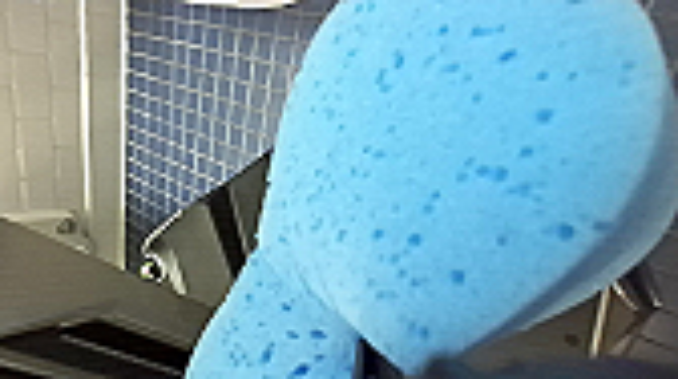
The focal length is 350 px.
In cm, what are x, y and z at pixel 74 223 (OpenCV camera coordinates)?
(-73.4, 9.0, 101.0)

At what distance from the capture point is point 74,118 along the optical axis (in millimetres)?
953

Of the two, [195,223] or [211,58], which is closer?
[195,223]

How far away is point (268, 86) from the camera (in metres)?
0.754

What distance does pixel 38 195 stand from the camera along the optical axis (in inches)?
37.10

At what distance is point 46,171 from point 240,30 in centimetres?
66.2

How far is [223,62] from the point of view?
805 millimetres

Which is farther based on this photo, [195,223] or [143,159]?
[143,159]

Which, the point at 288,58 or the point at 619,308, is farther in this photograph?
the point at 288,58

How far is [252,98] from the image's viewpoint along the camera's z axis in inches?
30.80

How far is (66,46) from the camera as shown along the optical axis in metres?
0.897

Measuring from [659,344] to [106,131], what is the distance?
1.295m

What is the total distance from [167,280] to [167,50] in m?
0.614

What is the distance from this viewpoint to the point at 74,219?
3.313ft

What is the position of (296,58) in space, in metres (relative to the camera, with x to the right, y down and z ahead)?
(-0.066, -0.270, 0.706)

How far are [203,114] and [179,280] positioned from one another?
0.455 meters

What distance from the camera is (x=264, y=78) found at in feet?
2.486
